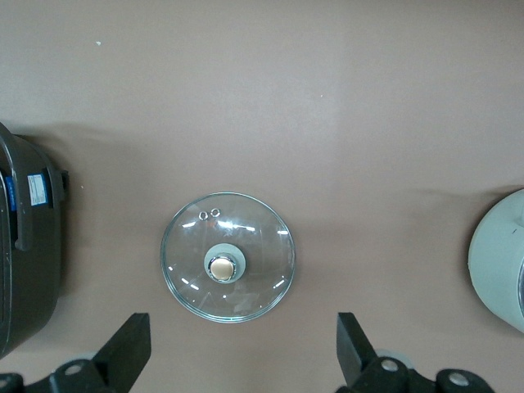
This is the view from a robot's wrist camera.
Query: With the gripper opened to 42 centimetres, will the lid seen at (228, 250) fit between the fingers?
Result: yes
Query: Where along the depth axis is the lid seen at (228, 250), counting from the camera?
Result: roughly 0.531 metres
